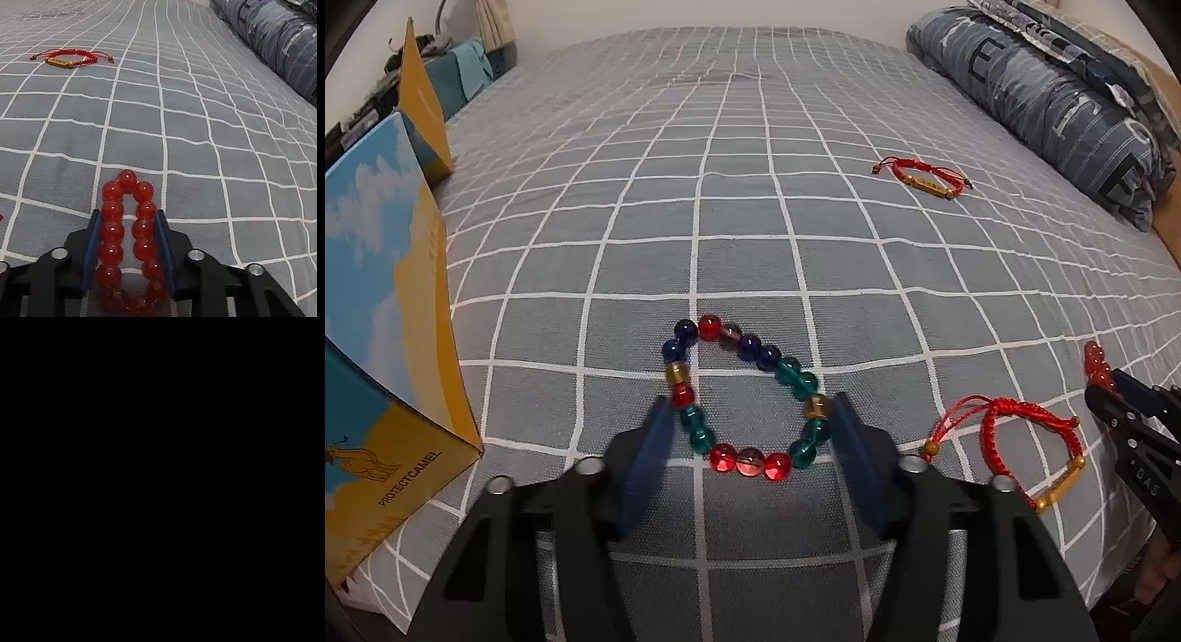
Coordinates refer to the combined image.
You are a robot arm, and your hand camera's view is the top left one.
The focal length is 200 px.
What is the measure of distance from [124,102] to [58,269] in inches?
6.11

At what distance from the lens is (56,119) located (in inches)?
5.78

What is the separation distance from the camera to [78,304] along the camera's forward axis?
76 millimetres

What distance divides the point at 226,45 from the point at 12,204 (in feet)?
2.191

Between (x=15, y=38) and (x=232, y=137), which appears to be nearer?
(x=232, y=137)

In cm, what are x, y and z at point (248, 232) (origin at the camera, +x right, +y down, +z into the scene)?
(6.8, 5.3, 13.2)

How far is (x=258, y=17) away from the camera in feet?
1.729

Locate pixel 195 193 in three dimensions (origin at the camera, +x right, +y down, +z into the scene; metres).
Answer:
(0.027, 0.025, 0.143)

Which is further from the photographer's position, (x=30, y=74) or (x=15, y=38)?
(x=15, y=38)

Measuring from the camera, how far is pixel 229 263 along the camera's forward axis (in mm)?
112

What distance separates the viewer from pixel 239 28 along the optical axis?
681mm

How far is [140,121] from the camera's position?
0.172m

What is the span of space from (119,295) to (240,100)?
26.4cm

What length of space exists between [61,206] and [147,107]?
0.396 feet

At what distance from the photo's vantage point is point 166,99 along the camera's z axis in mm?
206

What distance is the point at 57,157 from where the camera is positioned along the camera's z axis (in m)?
0.126

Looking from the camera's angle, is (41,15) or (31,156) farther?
(41,15)

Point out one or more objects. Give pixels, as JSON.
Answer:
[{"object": "red bead bracelet", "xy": [111, 232]}]
